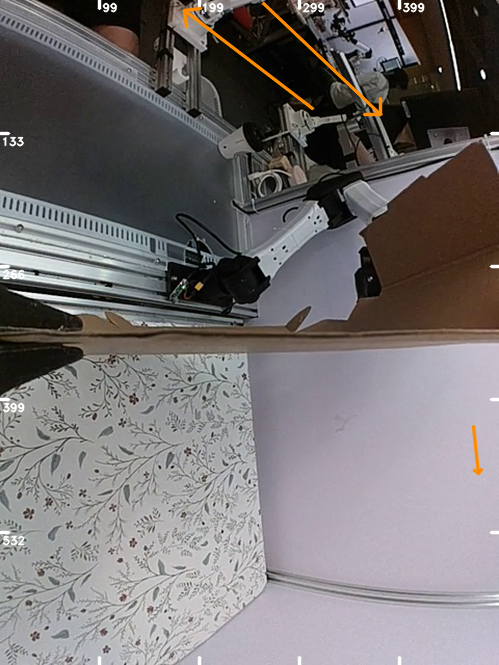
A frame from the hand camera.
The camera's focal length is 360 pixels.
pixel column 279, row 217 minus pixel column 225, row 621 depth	25.0cm.
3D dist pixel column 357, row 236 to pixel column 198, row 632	96.1cm.
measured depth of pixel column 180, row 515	60.2cm.
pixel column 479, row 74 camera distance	311.9cm.
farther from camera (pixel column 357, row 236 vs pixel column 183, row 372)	Pixel column 357, row 236.
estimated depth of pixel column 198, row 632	56.6cm.
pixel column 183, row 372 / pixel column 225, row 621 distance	60.5cm.
